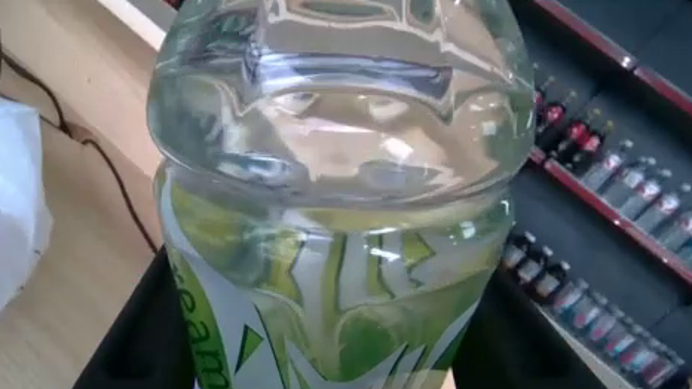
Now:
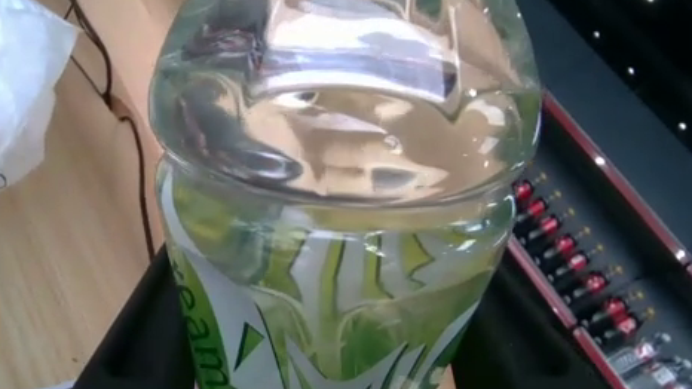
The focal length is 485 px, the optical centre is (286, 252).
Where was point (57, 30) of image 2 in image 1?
[24, 120]
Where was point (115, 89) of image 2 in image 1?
[68, 117]
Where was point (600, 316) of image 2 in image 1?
[562, 142]
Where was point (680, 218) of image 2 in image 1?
[616, 23]
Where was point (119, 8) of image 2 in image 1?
[34, 32]
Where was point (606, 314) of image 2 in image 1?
[567, 137]
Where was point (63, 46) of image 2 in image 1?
[34, 132]
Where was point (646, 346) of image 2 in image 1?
[609, 156]
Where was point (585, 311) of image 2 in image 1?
[548, 141]
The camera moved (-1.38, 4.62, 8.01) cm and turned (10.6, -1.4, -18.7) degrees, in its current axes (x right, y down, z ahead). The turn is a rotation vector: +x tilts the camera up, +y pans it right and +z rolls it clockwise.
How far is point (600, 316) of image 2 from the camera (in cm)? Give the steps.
Match in image 1: (562, 142)
Lens distortion: small
Without the rotation = (562, 142) rotated by (-10.6, 1.4, 18.7) degrees = (582, 327)
Parallax in x = 582 - 600 = -18 px
Pixels from centre = 582 - 286 = 296 px
Depth = (focal length × move right - pixels from centre × move ahead) / parallax = (485 × (-1.38) - 296 × 8.01) / (-18) = (-669.3 - 2370.96) / (-18) = -3040.26 / (-18) = 168.9 cm
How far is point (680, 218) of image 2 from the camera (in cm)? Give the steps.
Match in image 1: (616, 23)
Lens distortion: small
Without the rotation = (616, 23) rotated by (-10.6, 1.4, 18.7) degrees = (658, 233)
Parallax in x = 658 - 680 = -22 px
Pixels from centre = 658 - 286 = 372 px
Depth = (focal length × move right - pixels from centre × move ahead) / parallax = (485 × (-1.38) - 372 × 8.01) / (-22) = (-669.3 - 2979.72) / (-22) = -3649.02 / (-22) = 165.9 cm
